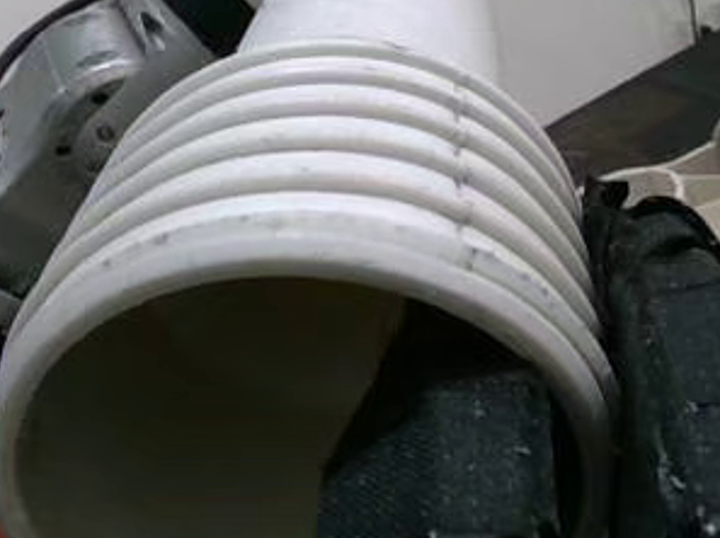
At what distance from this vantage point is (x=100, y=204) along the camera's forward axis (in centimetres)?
7.7

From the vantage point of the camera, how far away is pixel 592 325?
7.4 centimetres

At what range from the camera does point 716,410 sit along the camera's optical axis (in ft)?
0.202

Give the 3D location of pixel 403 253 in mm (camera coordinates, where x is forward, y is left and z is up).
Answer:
(64, -3, 1)

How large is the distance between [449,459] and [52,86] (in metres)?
0.247

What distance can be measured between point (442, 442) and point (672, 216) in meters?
0.035

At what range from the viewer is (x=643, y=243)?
7.9 cm

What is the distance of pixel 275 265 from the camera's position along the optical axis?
0.064 metres

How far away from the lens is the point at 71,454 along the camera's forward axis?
8.5cm

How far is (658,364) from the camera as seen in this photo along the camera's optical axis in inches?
2.58

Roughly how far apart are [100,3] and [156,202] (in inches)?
9.77

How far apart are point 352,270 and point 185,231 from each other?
0.011 meters

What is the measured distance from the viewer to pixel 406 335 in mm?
70

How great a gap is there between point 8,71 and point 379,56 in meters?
0.255

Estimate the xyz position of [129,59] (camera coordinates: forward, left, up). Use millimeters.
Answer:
(281, 64, 59)

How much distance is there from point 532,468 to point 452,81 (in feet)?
0.115

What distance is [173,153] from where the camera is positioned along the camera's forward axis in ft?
0.244

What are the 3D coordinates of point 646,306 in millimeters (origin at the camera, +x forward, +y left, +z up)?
(71, -21, -3)
